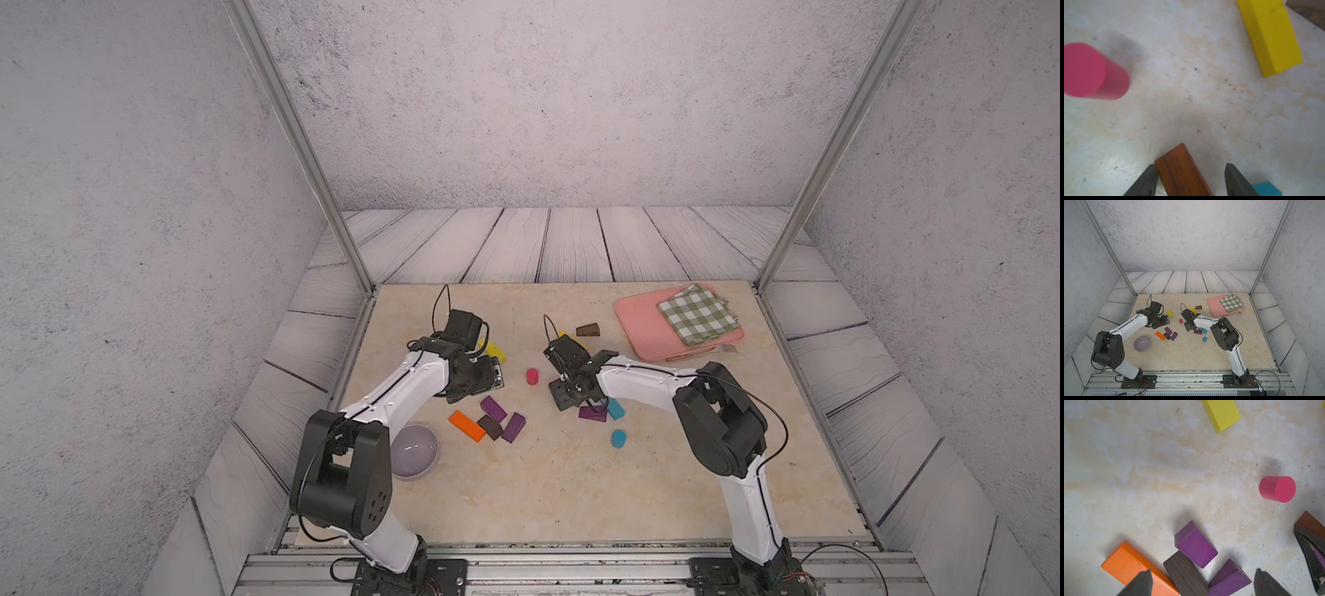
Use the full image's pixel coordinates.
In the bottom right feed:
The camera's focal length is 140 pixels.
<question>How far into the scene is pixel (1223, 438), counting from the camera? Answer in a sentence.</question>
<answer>From where the picture was taken, pixel (1223, 438) is about 17.0 cm away.</answer>
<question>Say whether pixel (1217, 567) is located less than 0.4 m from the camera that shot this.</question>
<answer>Yes.</answer>
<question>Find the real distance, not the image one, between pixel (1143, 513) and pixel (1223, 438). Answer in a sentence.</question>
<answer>Going straight from pixel (1143, 513) to pixel (1223, 438) covers 12.7 cm.</answer>
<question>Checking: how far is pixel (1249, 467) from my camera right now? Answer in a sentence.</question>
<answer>Along the camera's viewing axis, pixel (1249, 467) is 18.2 cm out.</answer>
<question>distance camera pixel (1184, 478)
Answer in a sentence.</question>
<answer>Pixel (1184, 478) appears at a camera distance of 16.8 cm.</answer>
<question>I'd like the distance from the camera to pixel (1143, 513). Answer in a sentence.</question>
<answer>From the lens, pixel (1143, 513) is about 16.4 cm away.</answer>
